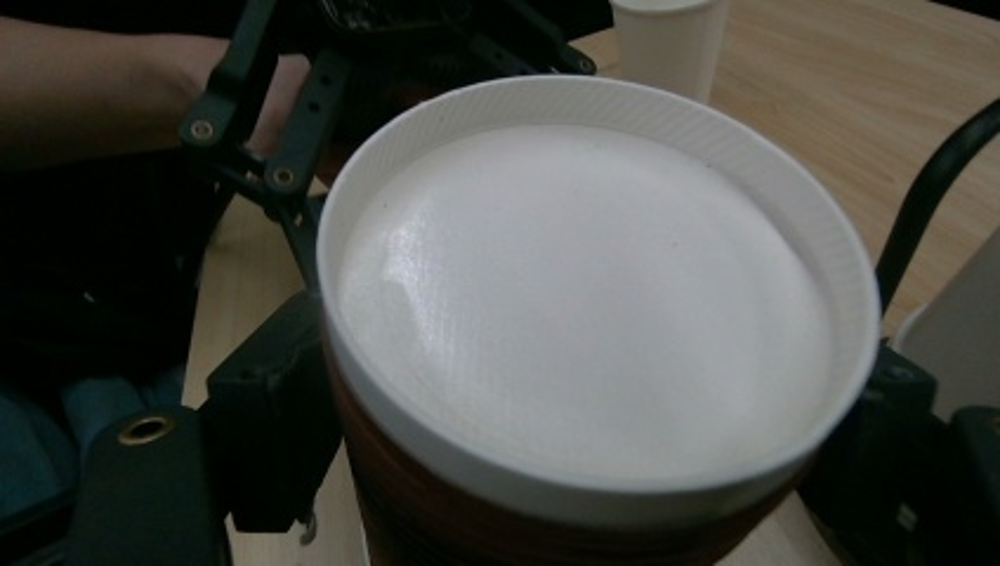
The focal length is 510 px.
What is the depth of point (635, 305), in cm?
7.3
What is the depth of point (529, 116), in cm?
9.1
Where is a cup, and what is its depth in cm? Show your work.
Pixel: (668, 29)
Endpoints: (621, 50), (718, 50)
Span in the image = 718 - 621 = 97 px
Real span ≈ 5.8 cm
Distance from the camera = focal length * real span / span in the image = 510 * 5.8 / 97 = 30.5 cm
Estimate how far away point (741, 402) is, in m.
0.065
